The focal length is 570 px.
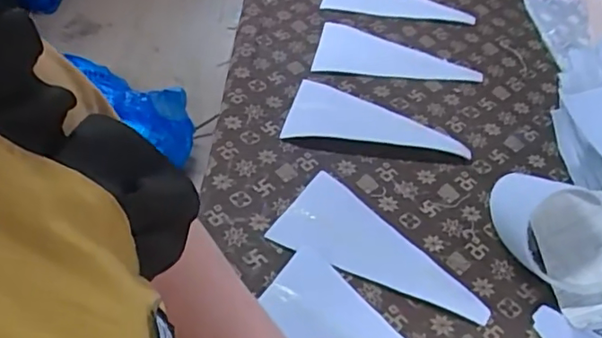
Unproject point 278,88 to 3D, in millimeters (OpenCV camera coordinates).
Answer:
(-29, -105, 741)

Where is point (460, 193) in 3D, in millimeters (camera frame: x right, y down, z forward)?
(183, 28, 652)

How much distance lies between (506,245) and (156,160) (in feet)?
1.429

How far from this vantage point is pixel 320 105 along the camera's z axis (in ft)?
2.362

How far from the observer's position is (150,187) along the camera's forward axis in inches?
9.71

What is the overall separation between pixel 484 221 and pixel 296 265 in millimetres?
222

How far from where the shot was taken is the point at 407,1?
877 millimetres

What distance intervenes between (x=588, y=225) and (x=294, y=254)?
31.2 cm

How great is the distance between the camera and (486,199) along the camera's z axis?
25.50 inches

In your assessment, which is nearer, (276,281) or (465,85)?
(276,281)

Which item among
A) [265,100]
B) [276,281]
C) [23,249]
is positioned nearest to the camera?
[23,249]

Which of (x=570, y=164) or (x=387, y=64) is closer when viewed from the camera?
(x=570, y=164)

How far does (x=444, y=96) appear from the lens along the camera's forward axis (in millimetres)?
752

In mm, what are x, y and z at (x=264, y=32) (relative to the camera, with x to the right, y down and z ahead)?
(-52, -193, 807)

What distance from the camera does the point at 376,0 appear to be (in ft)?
2.840

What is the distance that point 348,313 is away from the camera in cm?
54.5

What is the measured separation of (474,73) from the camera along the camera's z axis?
0.778 metres

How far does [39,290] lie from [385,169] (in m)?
0.520

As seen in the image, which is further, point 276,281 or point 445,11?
point 445,11

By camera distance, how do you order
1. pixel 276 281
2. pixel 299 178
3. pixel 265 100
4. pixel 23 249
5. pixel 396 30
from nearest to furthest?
pixel 23 249
pixel 276 281
pixel 299 178
pixel 265 100
pixel 396 30

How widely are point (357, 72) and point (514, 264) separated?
32.4 cm

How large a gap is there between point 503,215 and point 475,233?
37 mm

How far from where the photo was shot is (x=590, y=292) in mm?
554
